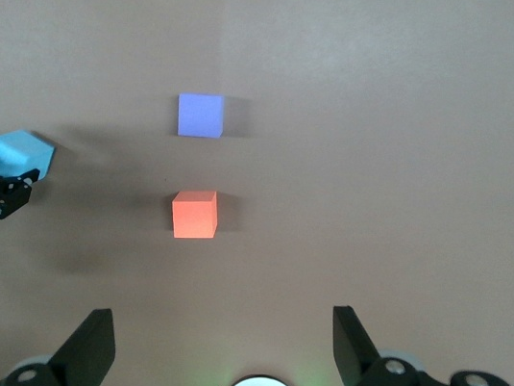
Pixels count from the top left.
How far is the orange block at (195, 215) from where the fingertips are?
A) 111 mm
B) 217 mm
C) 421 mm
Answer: C) 421 mm
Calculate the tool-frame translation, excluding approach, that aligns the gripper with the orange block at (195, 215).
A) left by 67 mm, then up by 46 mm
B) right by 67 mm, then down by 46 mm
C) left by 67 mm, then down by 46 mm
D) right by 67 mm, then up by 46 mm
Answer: C) left by 67 mm, then down by 46 mm
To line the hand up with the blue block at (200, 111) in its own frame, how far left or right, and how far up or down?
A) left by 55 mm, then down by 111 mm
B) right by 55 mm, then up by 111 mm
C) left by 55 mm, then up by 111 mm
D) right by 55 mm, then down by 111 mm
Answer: C) left by 55 mm, then up by 111 mm
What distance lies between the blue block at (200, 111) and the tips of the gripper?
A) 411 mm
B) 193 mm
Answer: A) 411 mm
